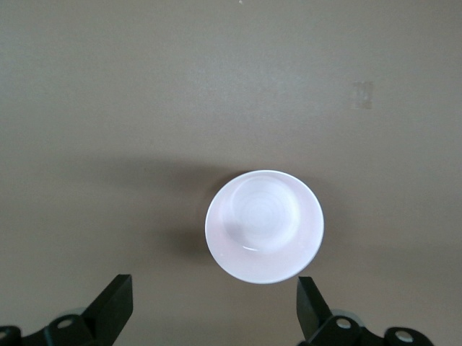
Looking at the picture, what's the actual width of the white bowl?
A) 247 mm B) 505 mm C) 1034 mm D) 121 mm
D)
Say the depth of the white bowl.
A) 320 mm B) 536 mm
A)
